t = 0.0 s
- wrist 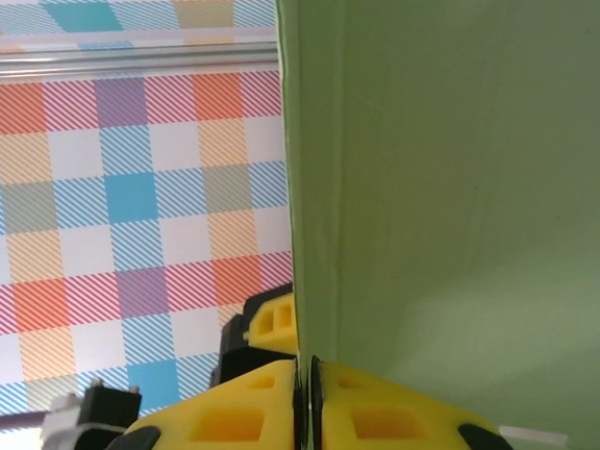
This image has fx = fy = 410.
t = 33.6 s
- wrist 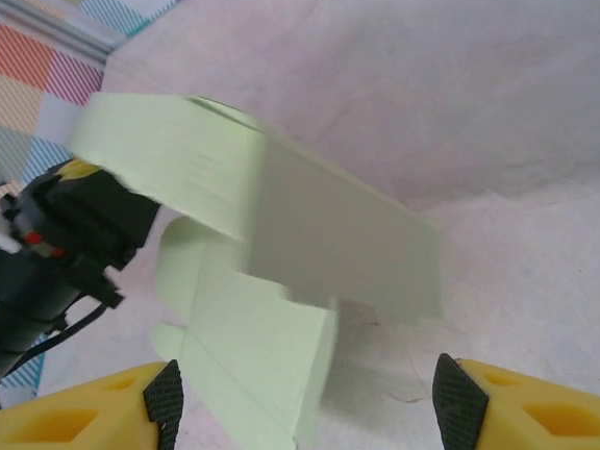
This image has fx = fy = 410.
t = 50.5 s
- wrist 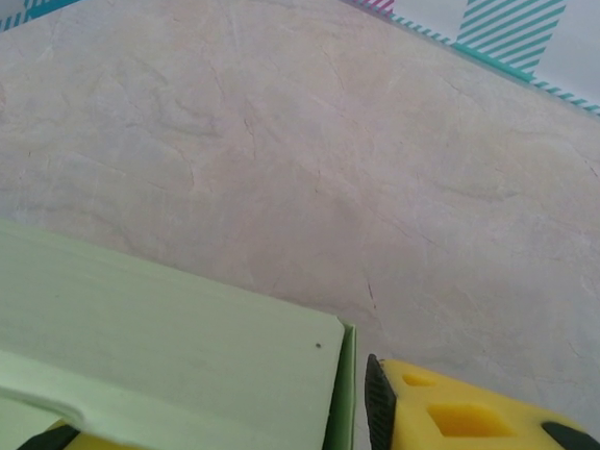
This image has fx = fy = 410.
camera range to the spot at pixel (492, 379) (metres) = 0.230
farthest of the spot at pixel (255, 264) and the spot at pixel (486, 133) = spot at pixel (486, 133)
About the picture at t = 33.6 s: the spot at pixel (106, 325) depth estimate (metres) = 0.550
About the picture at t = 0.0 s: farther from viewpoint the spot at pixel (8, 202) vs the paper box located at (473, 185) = spot at pixel (8, 202)
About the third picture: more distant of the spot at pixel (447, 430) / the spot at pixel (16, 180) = spot at pixel (16, 180)
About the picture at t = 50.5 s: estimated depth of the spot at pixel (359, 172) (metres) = 0.324
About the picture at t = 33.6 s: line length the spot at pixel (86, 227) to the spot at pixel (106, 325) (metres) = 0.357
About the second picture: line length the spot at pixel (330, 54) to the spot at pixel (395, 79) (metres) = 0.082
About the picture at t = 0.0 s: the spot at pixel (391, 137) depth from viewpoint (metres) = 0.087
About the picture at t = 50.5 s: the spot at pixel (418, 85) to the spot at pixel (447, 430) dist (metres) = 0.364
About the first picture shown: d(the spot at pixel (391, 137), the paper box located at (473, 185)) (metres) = 0.022
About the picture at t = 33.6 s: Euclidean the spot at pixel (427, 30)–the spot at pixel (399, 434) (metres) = 0.284
